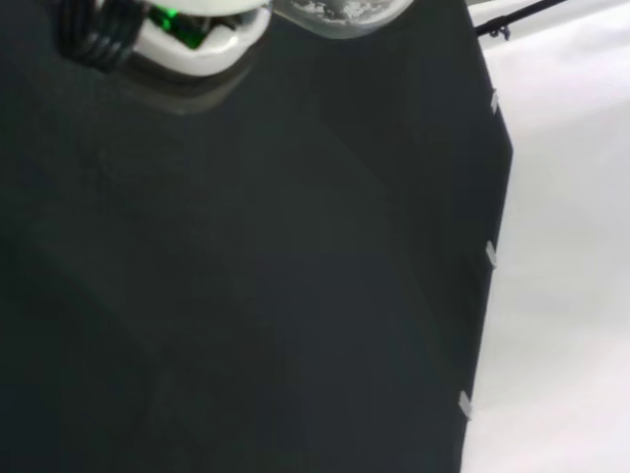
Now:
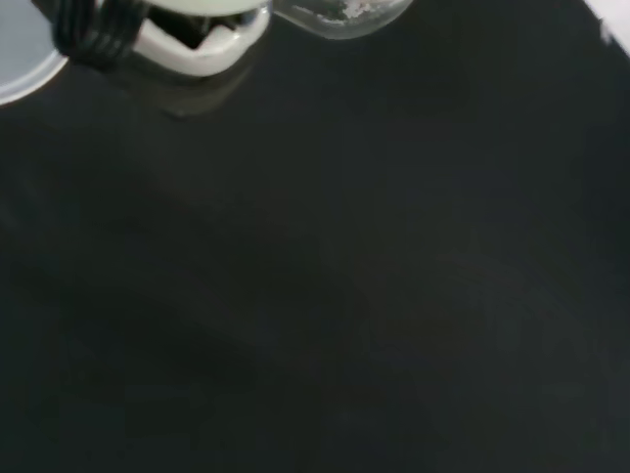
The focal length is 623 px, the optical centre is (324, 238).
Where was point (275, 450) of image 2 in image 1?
[108, 420]
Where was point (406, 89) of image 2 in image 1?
[322, 93]
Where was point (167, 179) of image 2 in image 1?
[67, 100]
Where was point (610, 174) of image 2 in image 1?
[463, 229]
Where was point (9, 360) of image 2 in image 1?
out of view
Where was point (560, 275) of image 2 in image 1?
[405, 309]
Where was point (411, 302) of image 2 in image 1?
[276, 300]
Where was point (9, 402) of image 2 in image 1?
out of view
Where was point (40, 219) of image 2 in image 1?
out of view
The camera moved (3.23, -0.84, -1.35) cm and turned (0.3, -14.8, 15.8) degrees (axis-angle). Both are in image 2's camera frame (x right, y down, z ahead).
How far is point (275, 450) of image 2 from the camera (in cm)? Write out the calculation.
Match in image 1: (108, 420)
Lens distortion: small
With the camera's turn undone = (108, 420) rotated by (-0.3, 14.8, -15.8) degrees = (329, 444)
Disparity in x = 329 - 275 = 54 px
Pixels from centre = 329 - 324 = 5 px
Depth = (focal length * move right - pixels from centre * move ahead) / disparity = (623 * 3.23 - 5 * (-1.35)) / 54 = (2012.29 - (-6.75)) / 54 = 2019.04 / 54 = 37.4 cm
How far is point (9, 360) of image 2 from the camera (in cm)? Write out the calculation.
Match in image 1: out of view, so can't triangulate
Depth by eye ~ 29.1 cm
